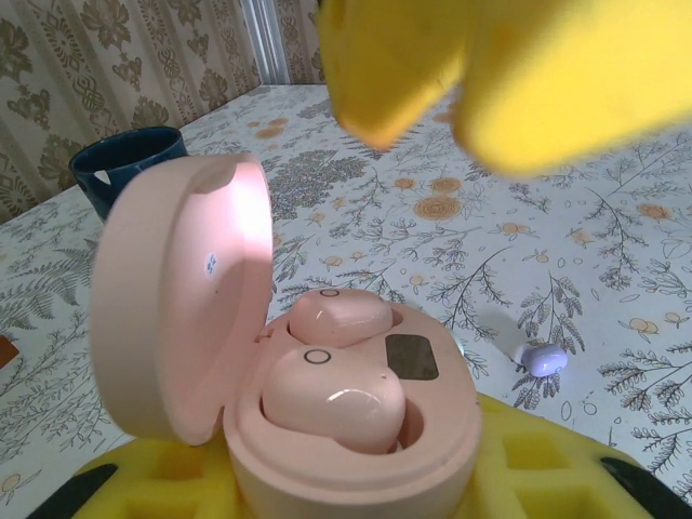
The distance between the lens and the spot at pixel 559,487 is 5.5 centimeters.
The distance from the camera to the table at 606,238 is 30.1 centimeters.
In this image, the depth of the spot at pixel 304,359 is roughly 6.0 centimeters.
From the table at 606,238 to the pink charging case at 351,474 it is 31.5 centimeters.
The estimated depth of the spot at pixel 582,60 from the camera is 4.6 centimeters.
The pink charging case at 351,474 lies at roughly 4.9 centimeters from the camera.
